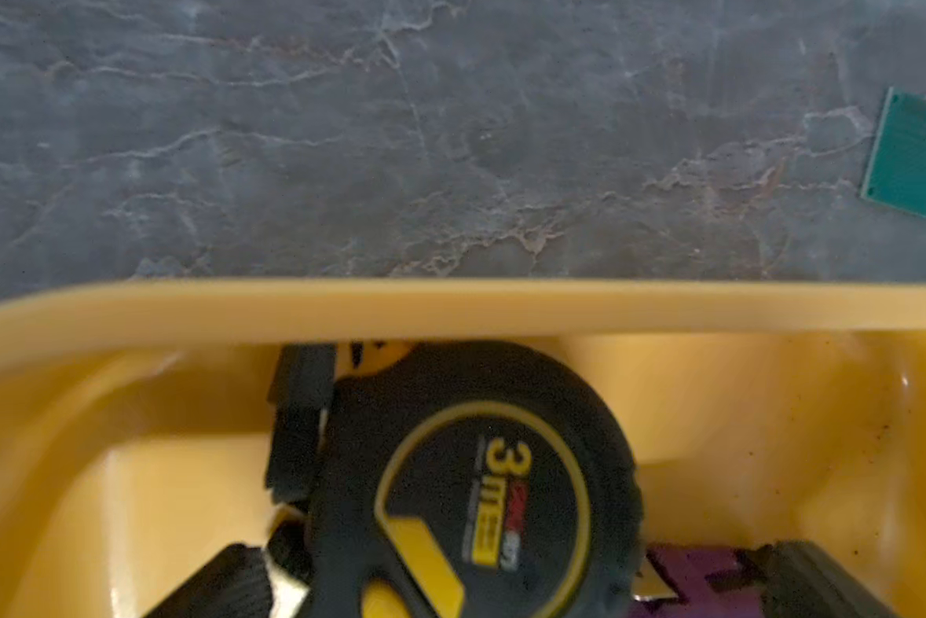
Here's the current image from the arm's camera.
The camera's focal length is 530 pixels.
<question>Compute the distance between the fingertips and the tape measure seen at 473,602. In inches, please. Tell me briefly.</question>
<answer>That's about 0.3 inches.</answer>
